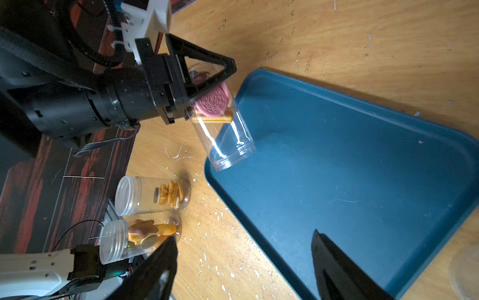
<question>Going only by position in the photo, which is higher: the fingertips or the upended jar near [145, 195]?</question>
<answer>the upended jar near [145, 195]</answer>
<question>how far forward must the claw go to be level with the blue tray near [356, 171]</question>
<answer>10 cm</answer>
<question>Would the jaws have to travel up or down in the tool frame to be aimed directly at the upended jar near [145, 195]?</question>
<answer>down</answer>
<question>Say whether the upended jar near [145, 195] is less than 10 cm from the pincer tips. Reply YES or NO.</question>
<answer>NO</answer>
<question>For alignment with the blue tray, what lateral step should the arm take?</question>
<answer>right by 13 cm</answer>
